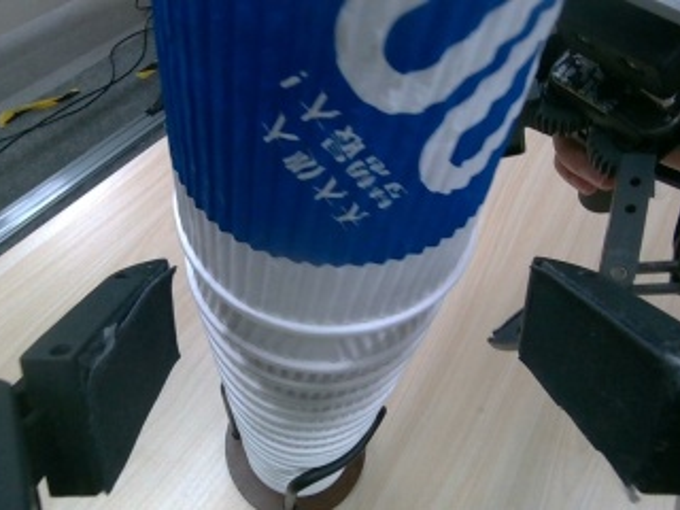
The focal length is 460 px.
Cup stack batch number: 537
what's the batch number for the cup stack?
The cup stack's batch number is 537.
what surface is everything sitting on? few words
light wood-grain tabletop
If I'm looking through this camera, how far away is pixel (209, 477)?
roughly 0.338 metres
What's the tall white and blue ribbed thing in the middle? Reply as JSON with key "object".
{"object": "stack of cups"}
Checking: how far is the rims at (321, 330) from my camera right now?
roughly 0.106 metres
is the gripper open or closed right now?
The gripper is open.
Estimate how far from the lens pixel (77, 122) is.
roughly 1.473 metres
